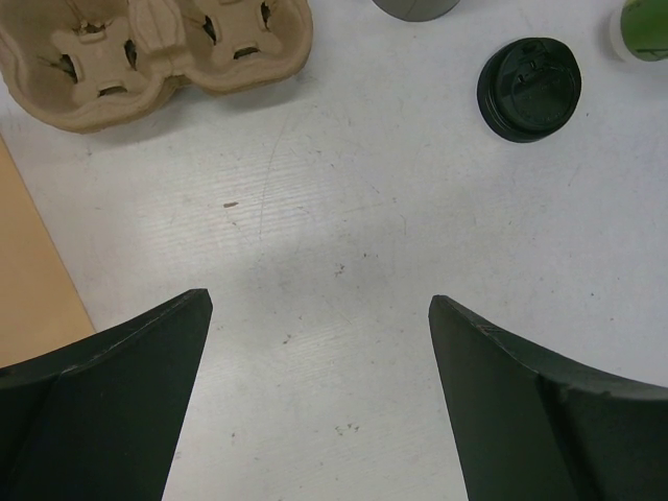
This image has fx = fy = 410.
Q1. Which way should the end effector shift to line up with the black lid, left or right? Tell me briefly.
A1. Right.

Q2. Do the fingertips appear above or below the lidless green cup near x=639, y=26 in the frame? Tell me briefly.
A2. The fingertips appear below the lidless green cup near x=639, y=26 in the frame.

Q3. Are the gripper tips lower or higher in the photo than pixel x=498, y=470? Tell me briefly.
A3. The gripper tips are higher in the photo.

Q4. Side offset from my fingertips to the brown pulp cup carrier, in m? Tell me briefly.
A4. That's 0.184 meters to the left.

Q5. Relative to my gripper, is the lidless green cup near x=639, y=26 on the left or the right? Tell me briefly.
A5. Right for the lidless green cup near x=639, y=26.

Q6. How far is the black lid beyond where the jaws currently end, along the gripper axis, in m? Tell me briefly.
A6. 0.263 meters.

